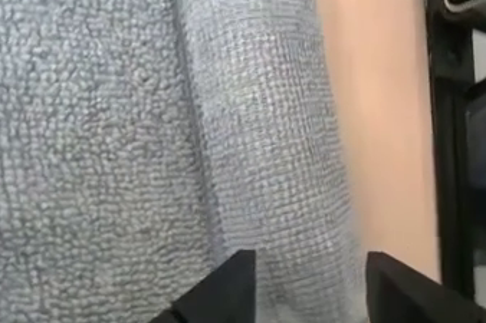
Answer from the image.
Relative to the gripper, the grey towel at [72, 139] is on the left.
